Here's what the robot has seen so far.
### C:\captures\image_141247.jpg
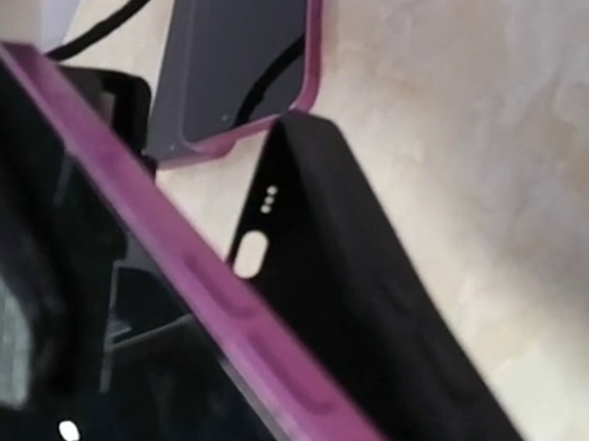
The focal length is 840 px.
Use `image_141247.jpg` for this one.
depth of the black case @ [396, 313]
Approx. 97 millimetres

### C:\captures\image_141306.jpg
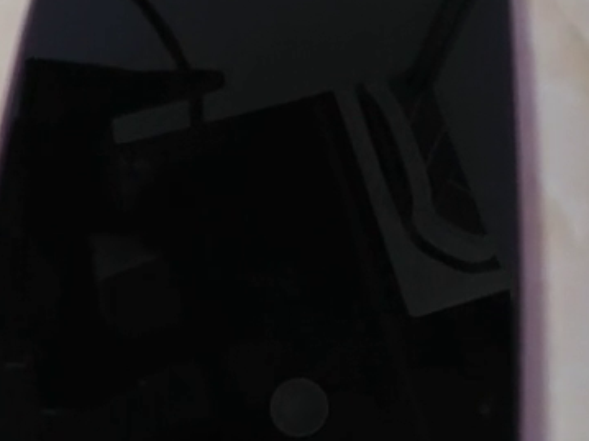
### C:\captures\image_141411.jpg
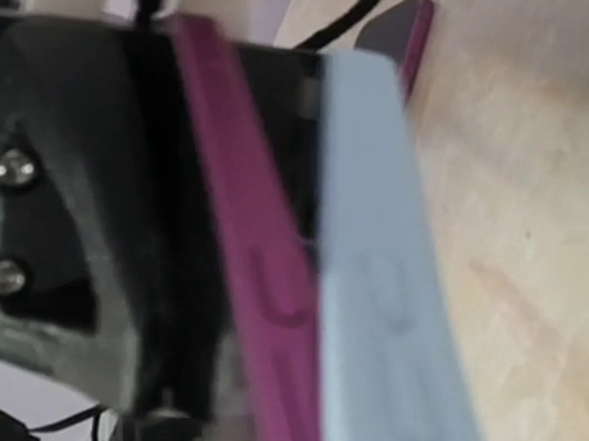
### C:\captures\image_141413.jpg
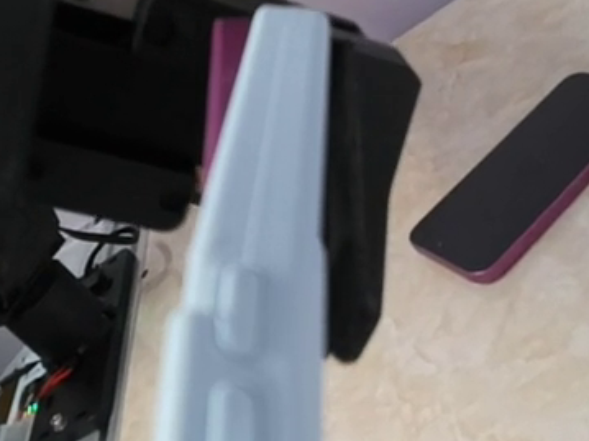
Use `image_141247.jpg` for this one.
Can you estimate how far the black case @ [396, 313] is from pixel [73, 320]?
Approx. 41 millimetres

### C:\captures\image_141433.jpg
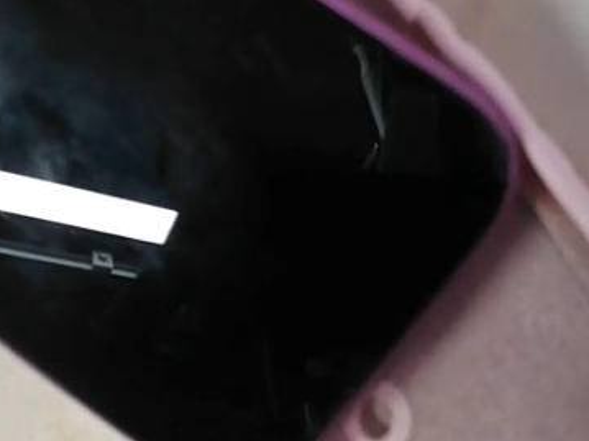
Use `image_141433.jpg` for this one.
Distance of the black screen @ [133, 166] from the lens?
Approx. 110 millimetres

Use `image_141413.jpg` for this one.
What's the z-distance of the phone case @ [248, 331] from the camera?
Approx. 67 millimetres

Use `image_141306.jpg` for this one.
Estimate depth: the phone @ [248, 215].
Approx. 110 millimetres

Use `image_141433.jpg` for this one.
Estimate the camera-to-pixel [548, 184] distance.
Approx. 113 millimetres

